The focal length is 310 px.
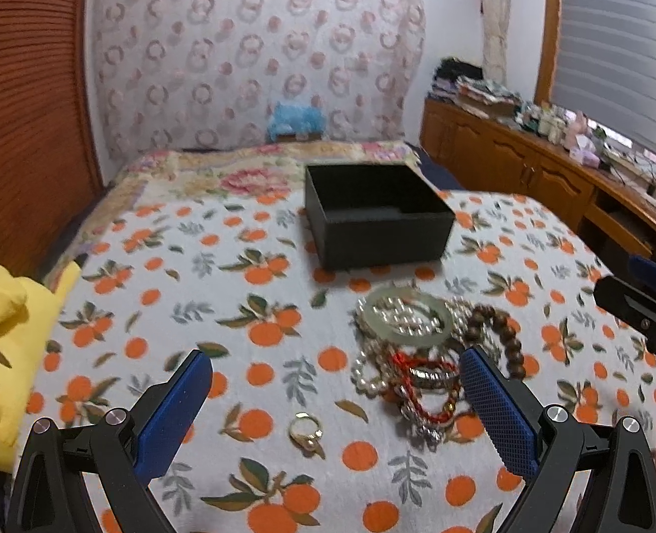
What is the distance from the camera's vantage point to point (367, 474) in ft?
0.491

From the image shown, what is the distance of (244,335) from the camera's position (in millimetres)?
227

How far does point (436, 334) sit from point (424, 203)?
16.9 centimetres

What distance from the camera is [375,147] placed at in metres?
1.469

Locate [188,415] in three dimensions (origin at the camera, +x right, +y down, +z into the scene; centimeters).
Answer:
(-4.6, 4.9, 8.5)

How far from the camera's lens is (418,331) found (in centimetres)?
21.5

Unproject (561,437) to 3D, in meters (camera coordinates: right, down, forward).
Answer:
(0.056, 0.042, 0.049)

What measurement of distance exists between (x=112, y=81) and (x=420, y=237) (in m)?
2.285

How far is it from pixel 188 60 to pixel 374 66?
126.9cm

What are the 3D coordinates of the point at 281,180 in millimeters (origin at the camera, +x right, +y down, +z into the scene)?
(-179, -326, 1134)

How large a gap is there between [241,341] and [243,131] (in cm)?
205.6

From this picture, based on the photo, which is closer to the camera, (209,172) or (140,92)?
(209,172)

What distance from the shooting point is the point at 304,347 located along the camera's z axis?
22.2 centimetres

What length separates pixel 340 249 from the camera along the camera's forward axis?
0.885 feet

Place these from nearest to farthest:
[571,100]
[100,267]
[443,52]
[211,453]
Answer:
[211,453], [100,267], [571,100], [443,52]

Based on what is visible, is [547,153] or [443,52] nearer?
[547,153]

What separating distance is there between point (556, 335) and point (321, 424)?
233 millimetres

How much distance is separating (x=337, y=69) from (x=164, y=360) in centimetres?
216.6

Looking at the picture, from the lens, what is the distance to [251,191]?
104.9 cm

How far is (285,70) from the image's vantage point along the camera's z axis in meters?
1.758

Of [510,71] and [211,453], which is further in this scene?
[510,71]

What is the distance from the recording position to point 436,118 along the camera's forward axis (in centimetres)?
200.1

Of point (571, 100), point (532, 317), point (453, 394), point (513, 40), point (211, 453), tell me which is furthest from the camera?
point (513, 40)
